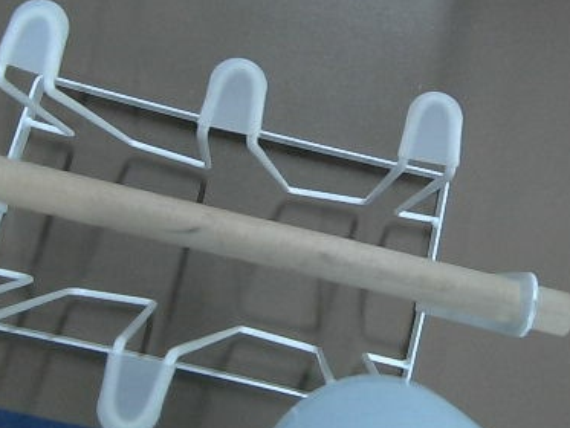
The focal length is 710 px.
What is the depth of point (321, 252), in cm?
21.0
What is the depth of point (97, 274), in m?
0.368
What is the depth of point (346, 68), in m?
0.404
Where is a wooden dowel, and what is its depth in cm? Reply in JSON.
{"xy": [465, 291], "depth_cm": 21.2}
